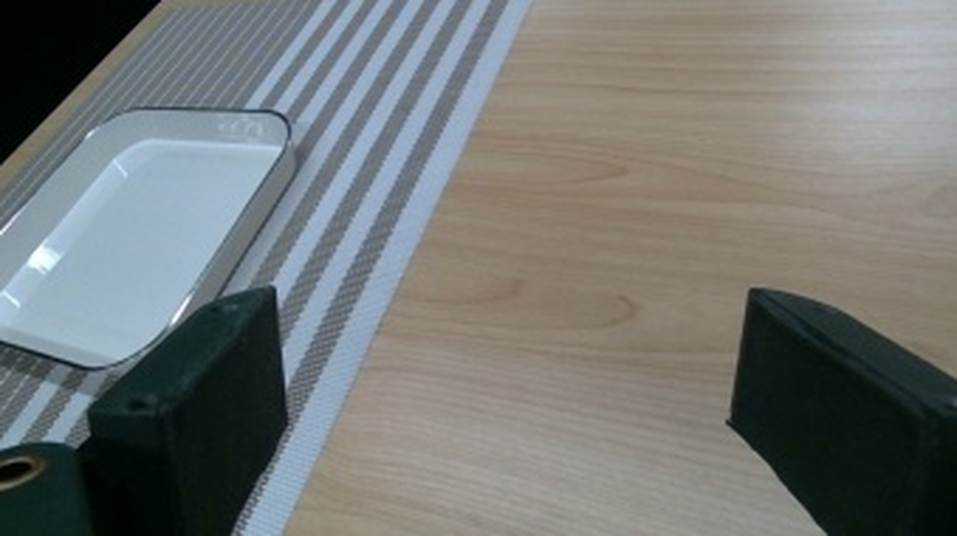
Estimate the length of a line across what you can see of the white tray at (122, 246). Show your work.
Actual span ≈ 15.5 cm
Edge pixels: (30, 349), (245, 110)
Apparent span = √((245 - 30)² + (349 - 110)²) = 321 px
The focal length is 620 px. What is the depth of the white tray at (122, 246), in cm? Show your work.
Depth = focal length · actual span / apparent span = 620 · 15.5 / 321 = 29.9 cm
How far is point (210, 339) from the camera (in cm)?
7.8
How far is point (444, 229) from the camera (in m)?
0.255
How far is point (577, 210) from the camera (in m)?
0.241
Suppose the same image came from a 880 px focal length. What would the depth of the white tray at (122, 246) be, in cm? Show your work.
Depth = focal length · actual span / apparent span = 880 · 15.5 / 321 = 42.5 cm
